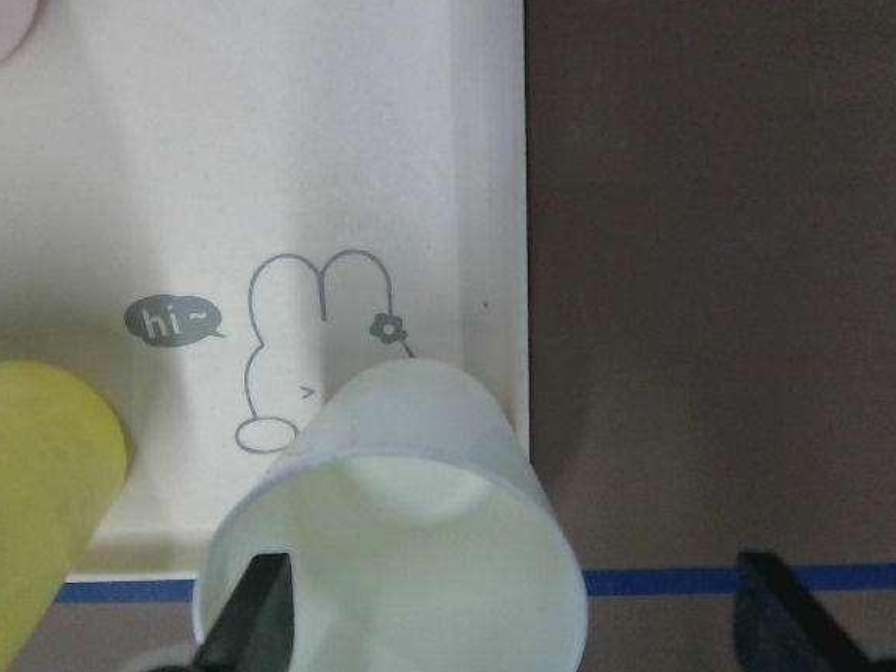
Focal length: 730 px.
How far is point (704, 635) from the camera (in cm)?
24.4
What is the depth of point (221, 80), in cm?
19.5
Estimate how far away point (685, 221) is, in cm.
20.7
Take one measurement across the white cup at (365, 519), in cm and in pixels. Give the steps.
True size ~ 6.5 cm
Endpoints: (224, 519), (555, 519)
Size in the image = 555 - 224 = 331 px
